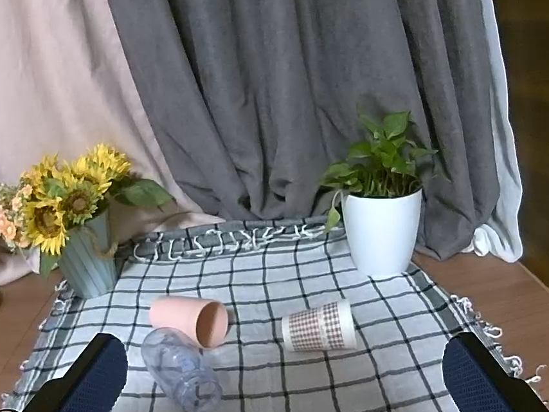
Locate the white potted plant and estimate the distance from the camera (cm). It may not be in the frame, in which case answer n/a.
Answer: 382,226, 63 centimetres
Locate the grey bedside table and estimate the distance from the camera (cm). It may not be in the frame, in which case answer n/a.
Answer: n/a
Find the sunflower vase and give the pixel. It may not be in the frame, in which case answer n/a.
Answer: 86,255
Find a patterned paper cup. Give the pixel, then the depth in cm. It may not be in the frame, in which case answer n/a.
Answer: 319,326, 50 centimetres
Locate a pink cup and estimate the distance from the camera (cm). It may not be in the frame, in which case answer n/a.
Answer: 190,320, 53 centimetres
